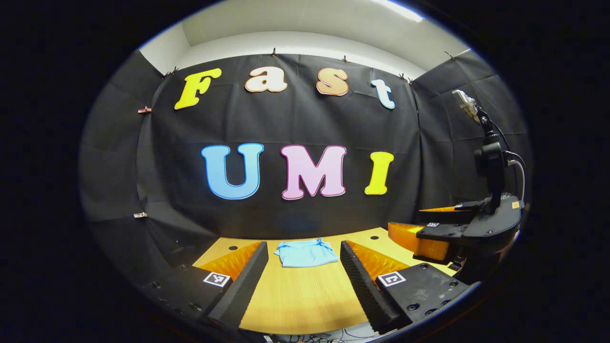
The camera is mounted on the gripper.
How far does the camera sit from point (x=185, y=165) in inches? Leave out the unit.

25.5

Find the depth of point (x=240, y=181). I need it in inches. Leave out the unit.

28.4

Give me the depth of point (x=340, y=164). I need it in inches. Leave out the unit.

31.7

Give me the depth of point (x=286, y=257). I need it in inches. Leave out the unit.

25.6

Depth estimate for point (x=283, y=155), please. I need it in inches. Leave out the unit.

29.5

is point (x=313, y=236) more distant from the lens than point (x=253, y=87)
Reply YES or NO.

YES

